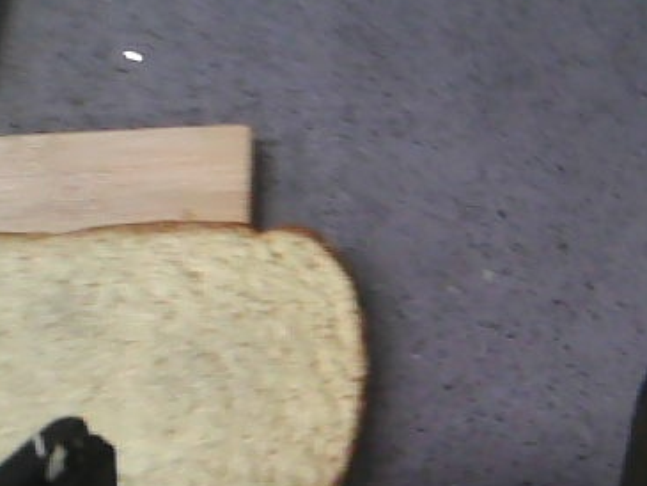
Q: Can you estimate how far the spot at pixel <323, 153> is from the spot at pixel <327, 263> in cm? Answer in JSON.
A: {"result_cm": 7.7}
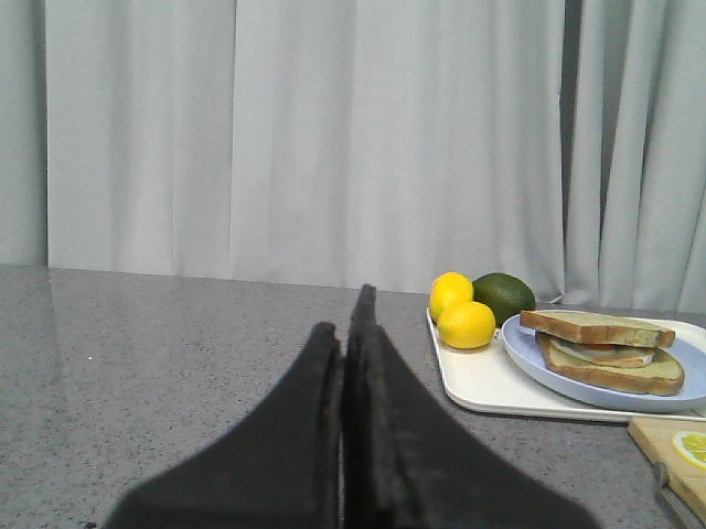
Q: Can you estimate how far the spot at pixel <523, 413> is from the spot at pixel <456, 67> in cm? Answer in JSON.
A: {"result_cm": 48.1}
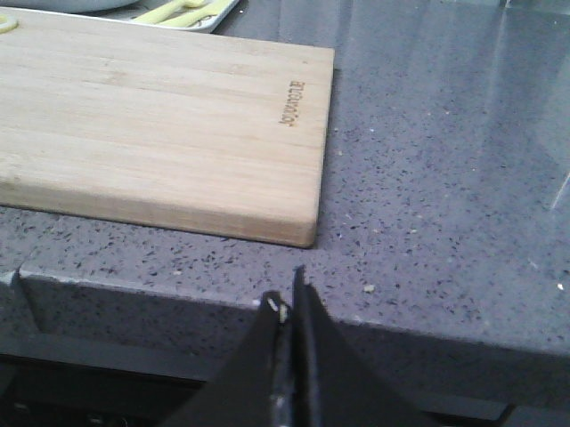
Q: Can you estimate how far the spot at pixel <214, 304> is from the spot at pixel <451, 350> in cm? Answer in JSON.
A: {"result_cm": 9.3}
